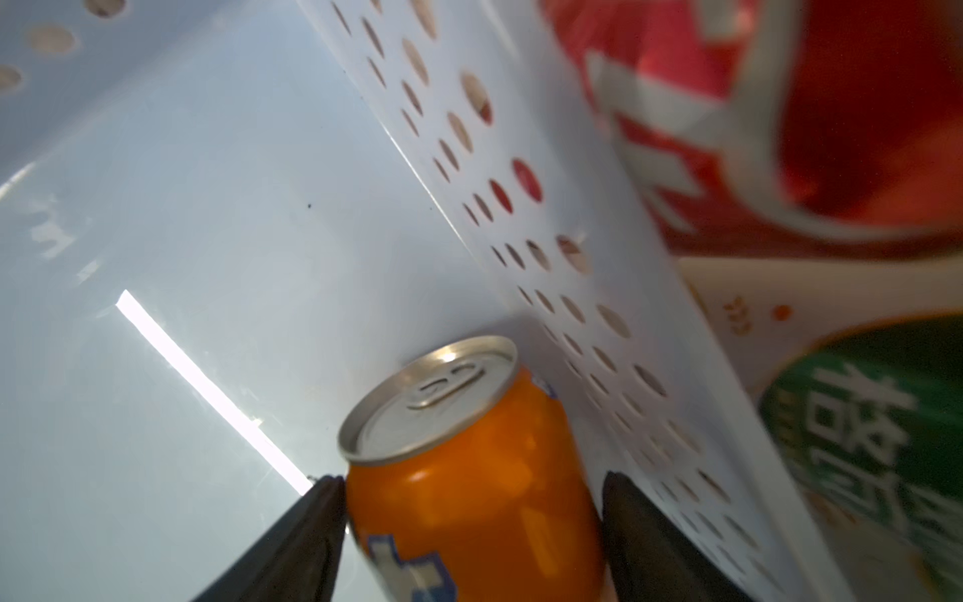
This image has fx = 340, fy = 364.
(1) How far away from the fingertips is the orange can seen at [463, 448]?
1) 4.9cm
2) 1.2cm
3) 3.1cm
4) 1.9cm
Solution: 3
